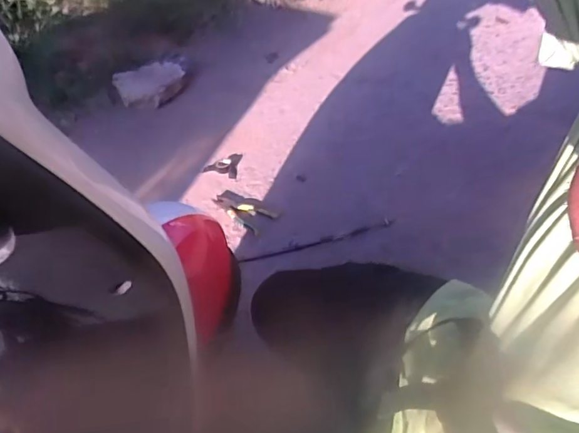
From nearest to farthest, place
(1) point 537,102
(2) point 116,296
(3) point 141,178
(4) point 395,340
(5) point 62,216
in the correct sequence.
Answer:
1. (5) point 62,216
2. (2) point 116,296
3. (4) point 395,340
4. (1) point 537,102
5. (3) point 141,178

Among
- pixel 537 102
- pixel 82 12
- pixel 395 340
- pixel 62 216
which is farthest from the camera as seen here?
pixel 82 12

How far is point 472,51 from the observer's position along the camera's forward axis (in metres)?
1.875

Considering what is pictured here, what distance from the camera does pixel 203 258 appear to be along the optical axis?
788mm

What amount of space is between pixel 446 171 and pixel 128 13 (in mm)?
1506

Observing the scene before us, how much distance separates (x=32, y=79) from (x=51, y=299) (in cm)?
152.0

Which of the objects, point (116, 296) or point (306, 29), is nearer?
point (116, 296)

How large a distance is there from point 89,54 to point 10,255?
5.488ft

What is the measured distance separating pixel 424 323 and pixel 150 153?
134.1 centimetres

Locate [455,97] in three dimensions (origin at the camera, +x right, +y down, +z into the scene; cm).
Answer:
(55.9, -39.9, 163.3)

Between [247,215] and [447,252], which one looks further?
[247,215]

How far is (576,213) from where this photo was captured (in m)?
0.134

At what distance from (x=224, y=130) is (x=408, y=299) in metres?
1.298

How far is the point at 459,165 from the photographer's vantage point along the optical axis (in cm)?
135.1

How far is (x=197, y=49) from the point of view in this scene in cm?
189.2

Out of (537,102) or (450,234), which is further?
(537,102)

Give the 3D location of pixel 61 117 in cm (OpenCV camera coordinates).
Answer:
(-77.0, -33.5, 163.9)

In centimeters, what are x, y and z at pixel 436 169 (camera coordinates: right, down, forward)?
(41.1, -13.1, 136.1)

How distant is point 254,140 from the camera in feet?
5.173

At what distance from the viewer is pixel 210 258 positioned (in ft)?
2.652

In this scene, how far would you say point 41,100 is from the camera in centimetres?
162.2

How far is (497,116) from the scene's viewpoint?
152.4 cm

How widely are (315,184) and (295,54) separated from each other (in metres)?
0.912
